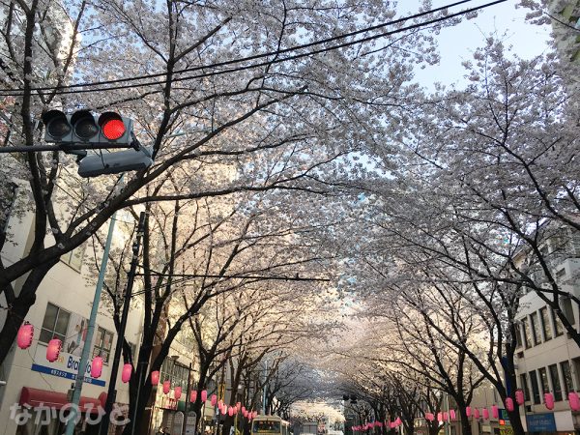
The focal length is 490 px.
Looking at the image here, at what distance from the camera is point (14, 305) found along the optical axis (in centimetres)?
858

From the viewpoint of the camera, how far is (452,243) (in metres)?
16.0

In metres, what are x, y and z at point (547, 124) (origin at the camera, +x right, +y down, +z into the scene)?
(5.76, -2.09, 10.87)

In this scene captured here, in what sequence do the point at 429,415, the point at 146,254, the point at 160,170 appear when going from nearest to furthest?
the point at 160,170
the point at 146,254
the point at 429,415

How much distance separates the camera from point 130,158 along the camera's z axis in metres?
5.82

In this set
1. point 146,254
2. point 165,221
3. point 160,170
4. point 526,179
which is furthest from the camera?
point 165,221

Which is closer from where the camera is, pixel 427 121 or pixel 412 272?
pixel 427 121

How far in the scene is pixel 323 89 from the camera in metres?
8.95

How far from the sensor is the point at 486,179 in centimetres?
1176

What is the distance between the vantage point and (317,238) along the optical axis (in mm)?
15469

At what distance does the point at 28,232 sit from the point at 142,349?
6291mm

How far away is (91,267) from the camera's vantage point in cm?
1964

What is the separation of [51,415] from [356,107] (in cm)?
1624

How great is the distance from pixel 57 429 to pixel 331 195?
620 inches

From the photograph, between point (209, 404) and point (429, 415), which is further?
point (209, 404)

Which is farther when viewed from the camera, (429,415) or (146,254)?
(429,415)

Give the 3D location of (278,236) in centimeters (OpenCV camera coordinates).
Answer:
(-38, 65, 1672)

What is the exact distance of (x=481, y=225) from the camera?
51.2ft

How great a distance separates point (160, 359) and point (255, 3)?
10.9 m

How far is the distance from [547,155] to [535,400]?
21.5 m

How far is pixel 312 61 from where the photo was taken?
864 cm

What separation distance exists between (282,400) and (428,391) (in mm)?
35768

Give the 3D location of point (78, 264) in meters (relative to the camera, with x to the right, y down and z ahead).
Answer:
(-8.97, 1.99, 20.64)
